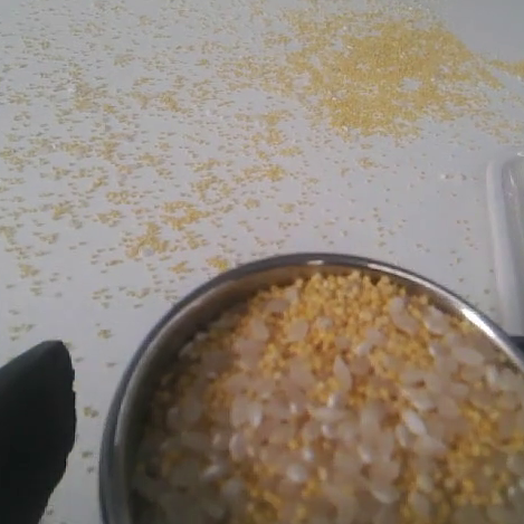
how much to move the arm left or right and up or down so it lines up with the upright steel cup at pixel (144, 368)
Left: 2.3 cm, up: 2.0 cm
